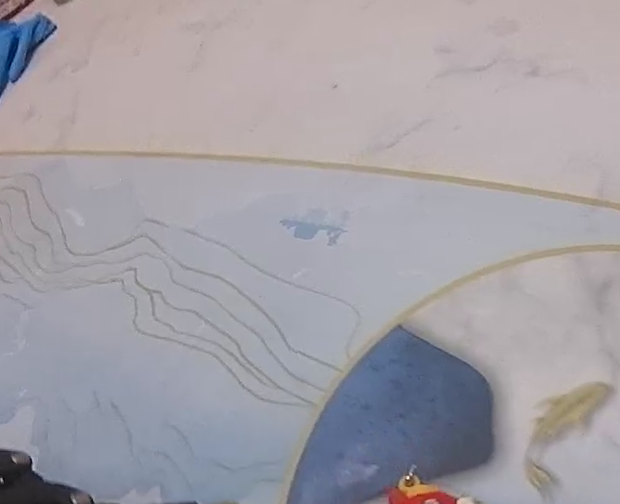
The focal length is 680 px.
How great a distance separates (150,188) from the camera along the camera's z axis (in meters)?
0.41

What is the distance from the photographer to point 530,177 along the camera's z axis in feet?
1.04

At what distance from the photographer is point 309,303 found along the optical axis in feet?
1.02

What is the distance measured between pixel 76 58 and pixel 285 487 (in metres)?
0.46

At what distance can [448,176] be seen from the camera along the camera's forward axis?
33.2 cm

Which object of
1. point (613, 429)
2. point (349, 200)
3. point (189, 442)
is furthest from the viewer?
point (349, 200)

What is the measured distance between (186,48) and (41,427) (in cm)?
30.3

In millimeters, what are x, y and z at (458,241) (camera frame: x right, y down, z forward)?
(66, -5, 305)

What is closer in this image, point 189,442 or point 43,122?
point 189,442

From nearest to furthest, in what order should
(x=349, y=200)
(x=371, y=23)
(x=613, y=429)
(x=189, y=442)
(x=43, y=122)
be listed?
(x=613, y=429), (x=189, y=442), (x=349, y=200), (x=371, y=23), (x=43, y=122)

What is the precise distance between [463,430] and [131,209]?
0.24 m

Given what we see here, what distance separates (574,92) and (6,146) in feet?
1.39

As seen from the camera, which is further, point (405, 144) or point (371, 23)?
point (371, 23)

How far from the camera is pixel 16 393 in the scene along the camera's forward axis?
346 millimetres

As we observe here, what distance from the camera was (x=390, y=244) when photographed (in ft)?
1.04

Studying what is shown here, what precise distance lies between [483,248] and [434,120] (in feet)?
0.31

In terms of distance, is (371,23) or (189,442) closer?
(189,442)

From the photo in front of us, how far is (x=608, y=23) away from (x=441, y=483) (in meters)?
0.30

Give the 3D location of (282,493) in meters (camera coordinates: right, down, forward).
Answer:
(-0.012, 0.093, 0.257)

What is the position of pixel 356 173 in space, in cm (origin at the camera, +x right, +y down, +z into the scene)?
(2.3, -4.1, 35.5)

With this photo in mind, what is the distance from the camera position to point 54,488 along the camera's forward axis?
0.21 m

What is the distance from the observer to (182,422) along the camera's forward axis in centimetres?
29.4

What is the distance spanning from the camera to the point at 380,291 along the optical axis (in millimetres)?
302
